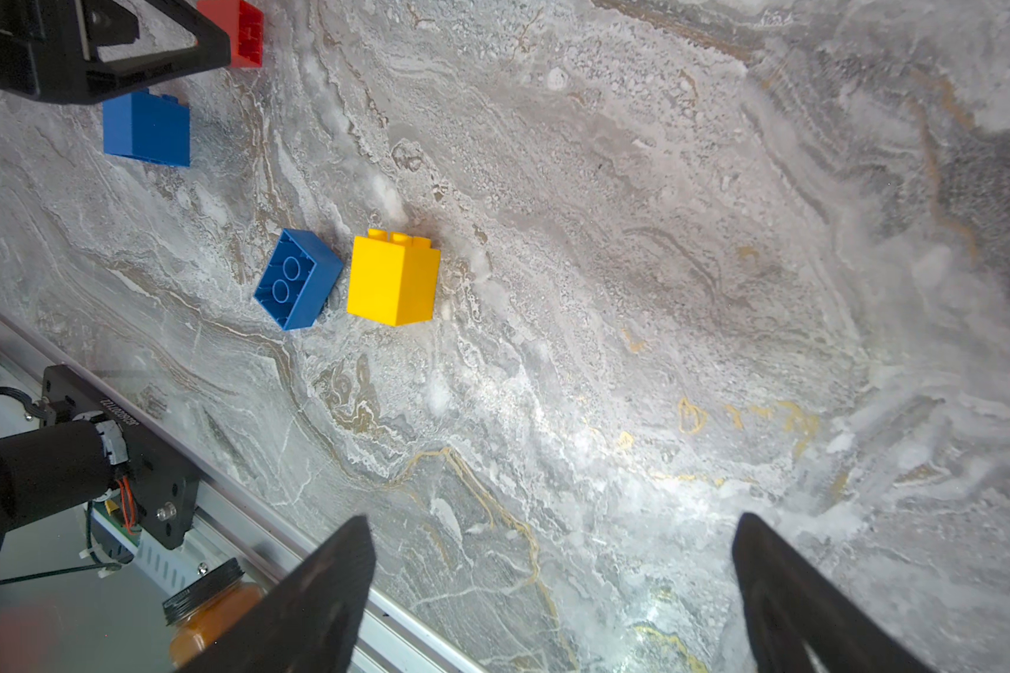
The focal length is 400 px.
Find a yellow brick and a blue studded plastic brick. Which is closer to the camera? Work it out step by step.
Yellow brick: pixel (395, 262), depth: about 19.8 cm
Blue studded plastic brick: pixel (305, 267), depth: about 23.6 cm
Depths: 19.8 < 23.6
Answer: yellow brick
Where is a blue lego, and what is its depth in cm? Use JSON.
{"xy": [144, 120], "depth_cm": 26.1}
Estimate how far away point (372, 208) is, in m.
0.24
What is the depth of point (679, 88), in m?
0.18
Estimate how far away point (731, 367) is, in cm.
18.2
